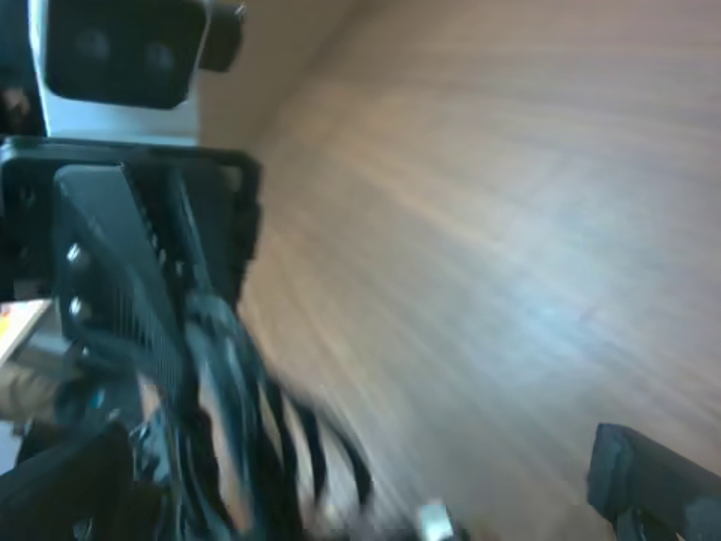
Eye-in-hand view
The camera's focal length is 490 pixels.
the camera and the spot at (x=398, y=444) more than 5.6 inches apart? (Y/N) Y
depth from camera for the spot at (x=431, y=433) 13.2 inches
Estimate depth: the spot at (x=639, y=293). 11.3 inches
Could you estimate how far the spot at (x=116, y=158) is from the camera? 6.3 inches
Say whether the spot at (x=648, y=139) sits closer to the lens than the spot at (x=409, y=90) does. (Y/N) Y
